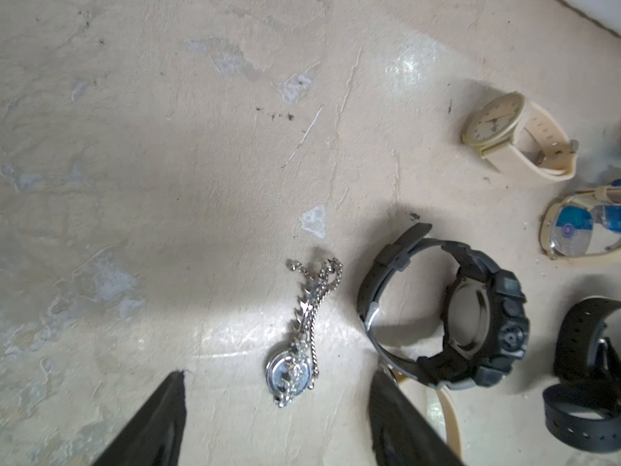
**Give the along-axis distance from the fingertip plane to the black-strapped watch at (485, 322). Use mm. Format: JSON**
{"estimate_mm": 46}

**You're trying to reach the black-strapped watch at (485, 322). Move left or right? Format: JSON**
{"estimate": "right"}

